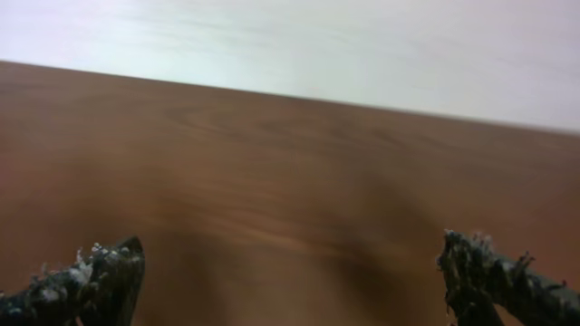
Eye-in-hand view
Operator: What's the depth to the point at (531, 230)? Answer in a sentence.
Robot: The depth is 429 millimetres.
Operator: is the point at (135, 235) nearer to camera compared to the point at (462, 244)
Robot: No.
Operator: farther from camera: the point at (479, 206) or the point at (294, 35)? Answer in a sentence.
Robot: The point at (294, 35) is further away.
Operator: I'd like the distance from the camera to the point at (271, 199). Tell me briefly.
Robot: Roughly 473 millimetres from the viewpoint.
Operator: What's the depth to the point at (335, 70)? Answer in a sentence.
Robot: The point at (335, 70) sits about 575 millimetres away.
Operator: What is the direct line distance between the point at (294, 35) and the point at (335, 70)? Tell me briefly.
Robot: About 104 millimetres.
